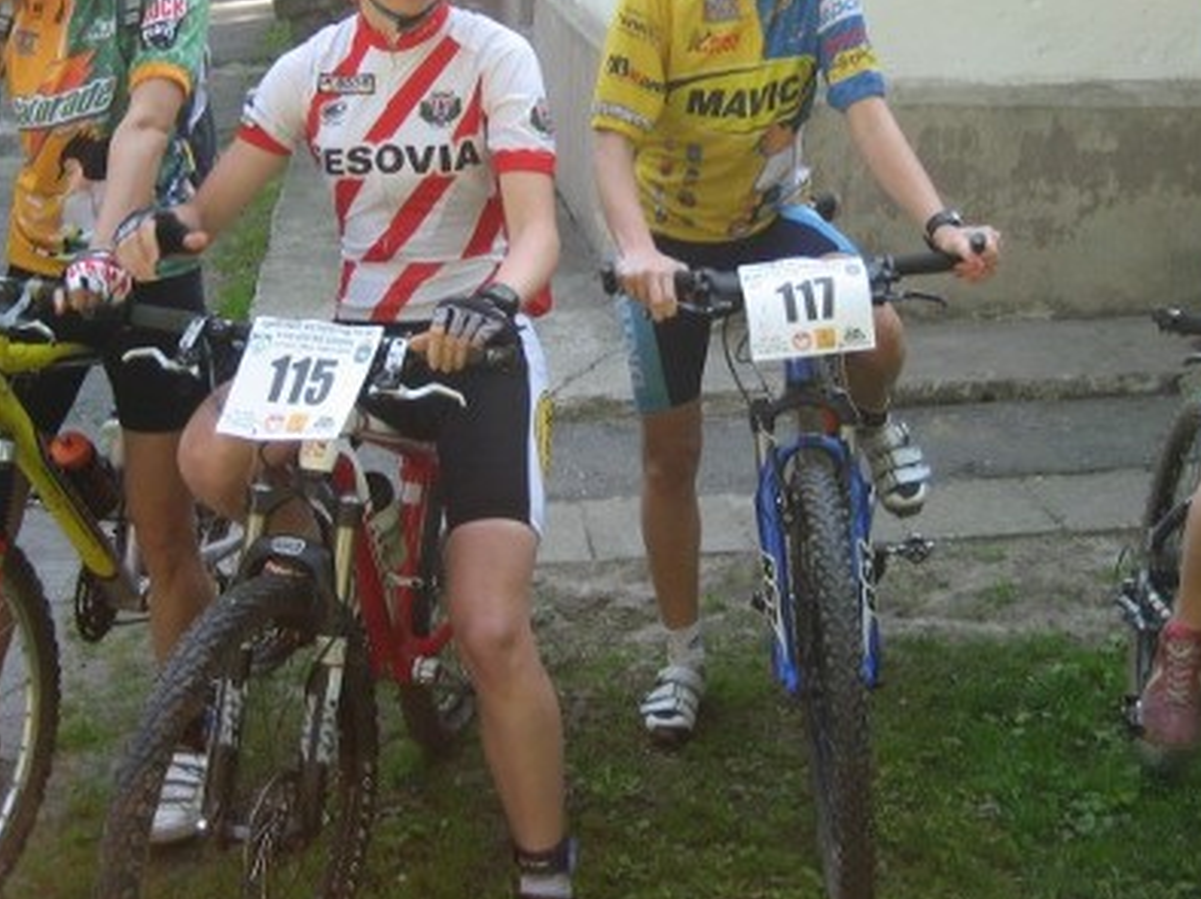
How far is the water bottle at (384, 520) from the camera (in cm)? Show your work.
Endpoints: (380, 470), (390, 571)
True span ≈ 18.9 cm
Span in the image = √((390 - 380)² + (571 - 470)²) = 101 px
Focal length ≈ 2000 px
Distance from the camera = focal length · true span / span in the image = 2000 · 18.9 / 101 = 374.3 cm
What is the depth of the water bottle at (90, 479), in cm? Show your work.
Endpoints: (58, 433), (115, 510)
True span ≈ 19.3 cm
Span in the image = √((115 - 58)² + (510 - 433)²) = 96 px
Distance from the camera = focal length · true span / span in the image = 2000 · 19.3 / 96 = 402.1 cm
